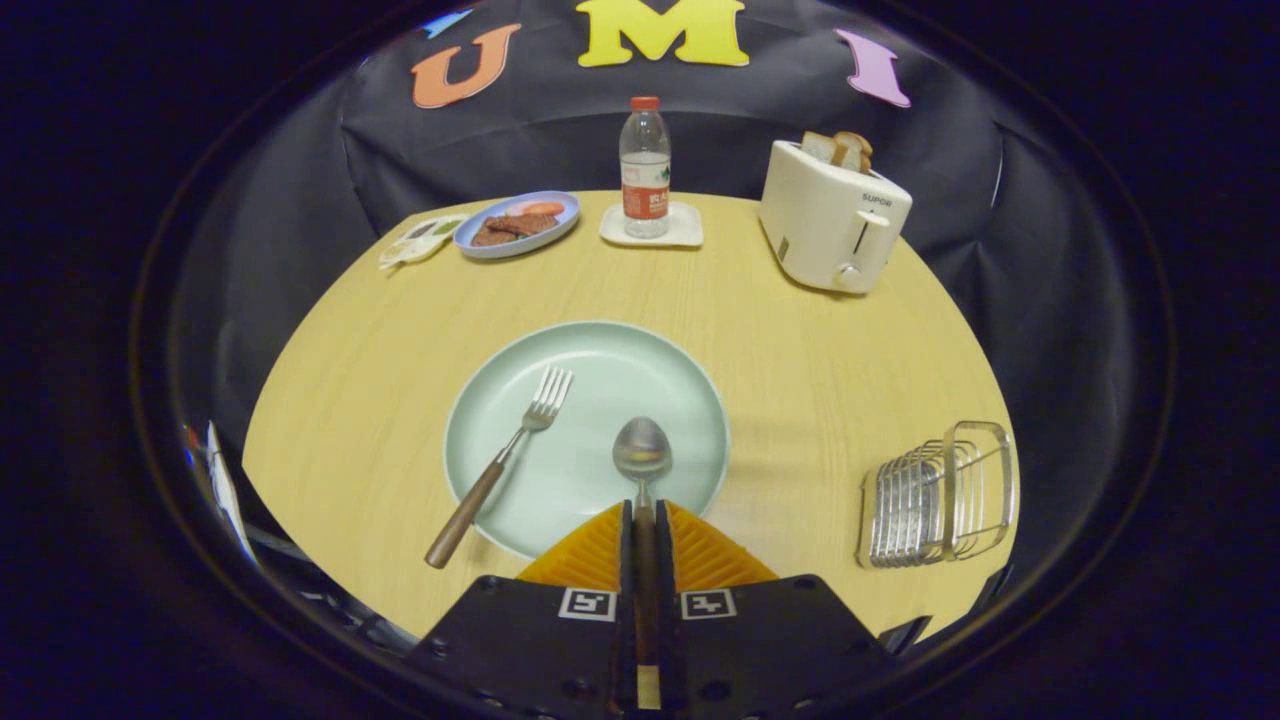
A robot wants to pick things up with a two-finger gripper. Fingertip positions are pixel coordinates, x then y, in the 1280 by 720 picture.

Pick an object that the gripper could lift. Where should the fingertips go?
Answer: [[462, 488], [514, 515]]

